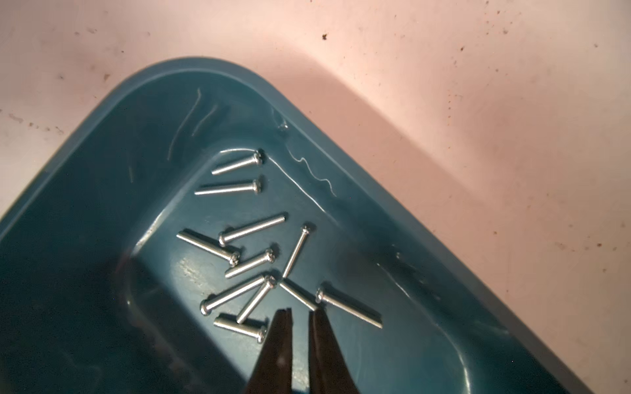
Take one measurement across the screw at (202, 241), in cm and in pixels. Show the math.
True span ~ 4.2 cm
Edges: (182, 231), (238, 261)
Span in the image = sqrt((238 - 182)**2 + (261 - 231)**2) = 64 px
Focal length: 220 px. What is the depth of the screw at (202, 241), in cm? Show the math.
Distance from the camera = focal length * true span / span in the image = 220 * 4.2 / 64 = 14.4 cm
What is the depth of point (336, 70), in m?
0.15
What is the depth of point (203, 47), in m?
0.15
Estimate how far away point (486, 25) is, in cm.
14.6
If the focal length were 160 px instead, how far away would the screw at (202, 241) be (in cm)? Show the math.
Distance from the camera = focal length * true span / span in the image = 160 * 4.2 / 64 = 10.5 cm
